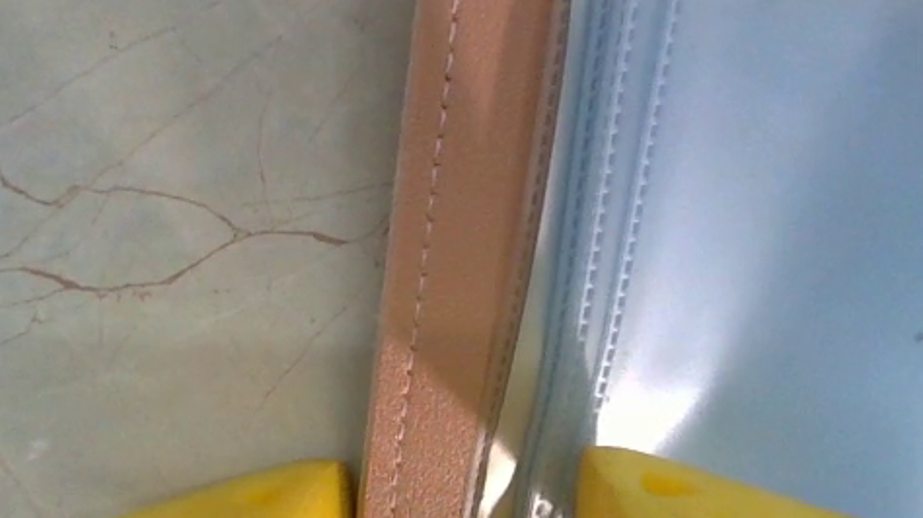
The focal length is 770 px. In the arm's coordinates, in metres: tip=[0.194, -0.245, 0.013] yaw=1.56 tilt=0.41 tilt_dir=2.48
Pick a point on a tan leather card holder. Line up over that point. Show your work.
Tan leather card holder: pixel (485, 55)
Where the gripper would land: (456, 488)
Error right in the image ≈ 0.002 m
Error up in the image ≈ 0.052 m
Image right, in the arm's axes = (cos(yaw), sin(yaw)) = (cos(1.56), sin(1.56)) = (0.011, 1.000)
Image up, in the arm's axes = (-sin(yaw), cos(yaw)) = (-1.000, 0.011)
Move = error right × image right + error up × image up = 0.002 × (0.011, 1.000) + 0.052 × (-1.000, 0.011) = (-0.052, 0.003) m
Goal = tip + move = (0.194, -0.245) + (-0.052, 0.003) = (0.142, -0.242) m
Distance to move = √((-0.052)² + 0.003²) = 0.052 m
Lined up already (within 0.02 m)? 0.052 ≥ 0.02, so no
